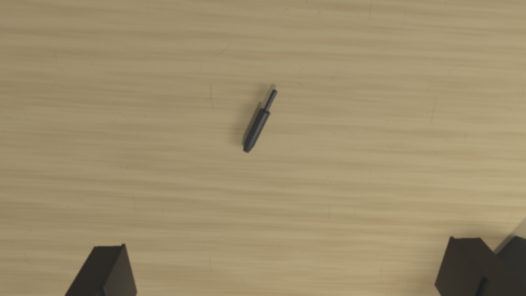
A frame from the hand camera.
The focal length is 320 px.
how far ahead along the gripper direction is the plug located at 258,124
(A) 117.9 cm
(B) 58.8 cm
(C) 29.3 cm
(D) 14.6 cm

D

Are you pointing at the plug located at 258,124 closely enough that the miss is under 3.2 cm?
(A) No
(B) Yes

B

